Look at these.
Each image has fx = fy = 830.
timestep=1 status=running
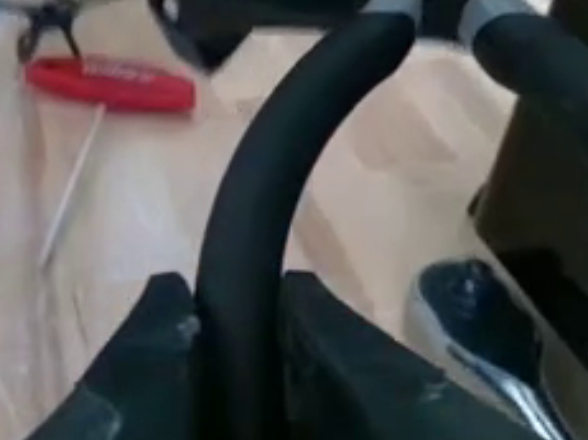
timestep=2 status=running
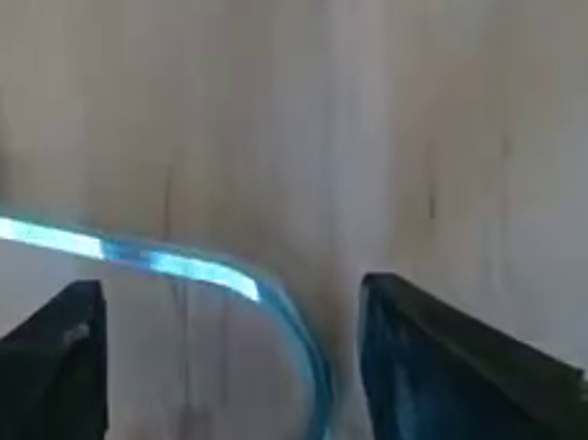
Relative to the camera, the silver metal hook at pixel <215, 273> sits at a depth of 11.3 cm.
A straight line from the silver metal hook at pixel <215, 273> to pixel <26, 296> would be 2.6 cm long.
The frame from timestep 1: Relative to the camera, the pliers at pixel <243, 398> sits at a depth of 9.4 cm.
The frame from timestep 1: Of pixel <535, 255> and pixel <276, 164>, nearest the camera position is pixel <276, 164>.
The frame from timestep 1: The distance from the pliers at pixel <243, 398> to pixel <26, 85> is 30.6 cm.
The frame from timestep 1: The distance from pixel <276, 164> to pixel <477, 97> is 32.9 cm.
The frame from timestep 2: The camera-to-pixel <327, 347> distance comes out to 11.4 cm.
